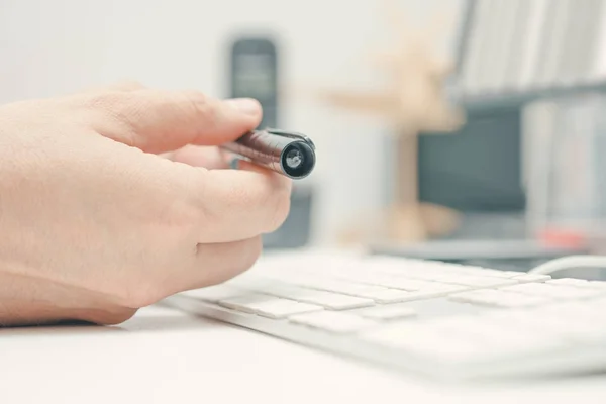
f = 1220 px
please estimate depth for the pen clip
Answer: 19 inches
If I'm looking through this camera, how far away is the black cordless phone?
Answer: 40 inches
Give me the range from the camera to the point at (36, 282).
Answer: 18 inches
